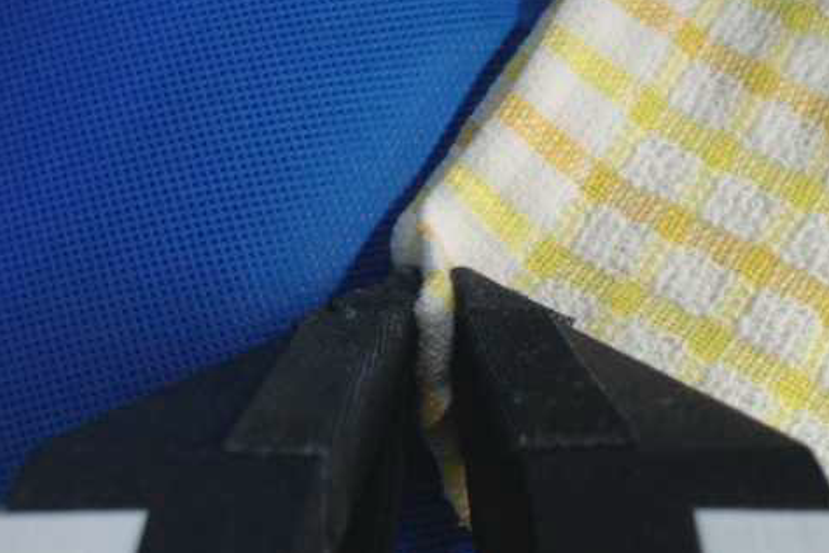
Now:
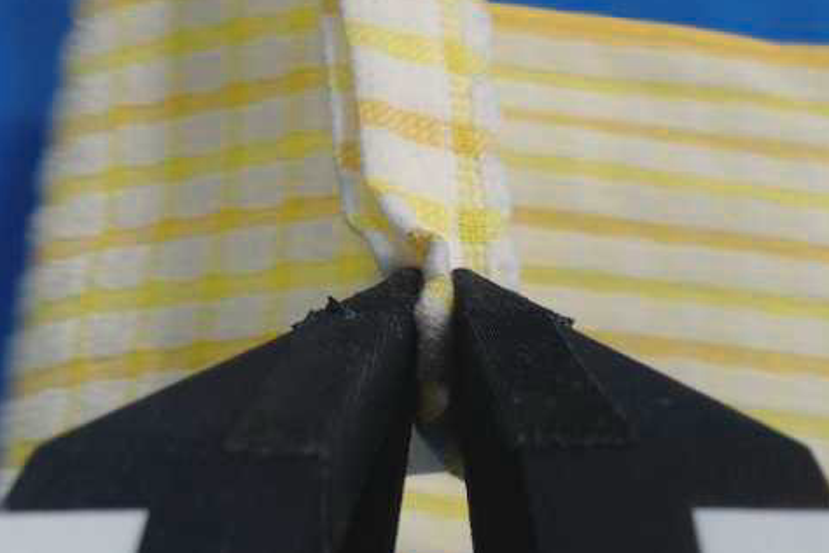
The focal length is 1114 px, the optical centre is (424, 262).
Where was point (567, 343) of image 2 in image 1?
on the gripper
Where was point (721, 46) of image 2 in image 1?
out of view
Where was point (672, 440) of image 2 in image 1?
on the gripper
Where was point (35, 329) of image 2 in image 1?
out of view
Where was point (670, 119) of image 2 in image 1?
out of view
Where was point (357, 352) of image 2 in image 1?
on the gripper
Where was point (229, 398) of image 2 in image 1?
on the gripper
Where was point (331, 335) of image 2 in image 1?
on the gripper
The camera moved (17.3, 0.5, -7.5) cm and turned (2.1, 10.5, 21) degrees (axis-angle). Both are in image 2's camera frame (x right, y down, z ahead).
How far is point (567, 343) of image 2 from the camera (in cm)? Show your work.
In image 1: it moves with the camera, so can't triangulate
Estimated depth ≈ 10.9 cm
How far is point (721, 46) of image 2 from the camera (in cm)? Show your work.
In image 1: out of view, so can't triangulate
Estimated depth ≈ 27.3 cm
